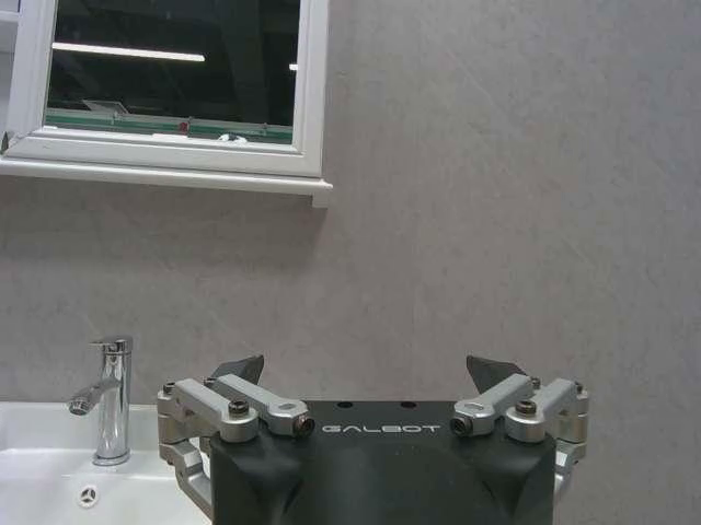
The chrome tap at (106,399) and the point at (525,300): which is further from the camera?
the point at (525,300)
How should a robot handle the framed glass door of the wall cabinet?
Pull it gently by its frame rather than pressing on the glass, so it doesn't crack.
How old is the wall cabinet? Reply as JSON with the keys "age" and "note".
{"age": null, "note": "The photo can't show how old the cabinet is."}
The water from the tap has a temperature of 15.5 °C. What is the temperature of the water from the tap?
15.5 °C
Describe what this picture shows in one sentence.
A black and silver gripper marked GALBOT is in front of a plain grey wall, with a white basin and chrome tap at the lower left and a white-framed glass cabinet above.
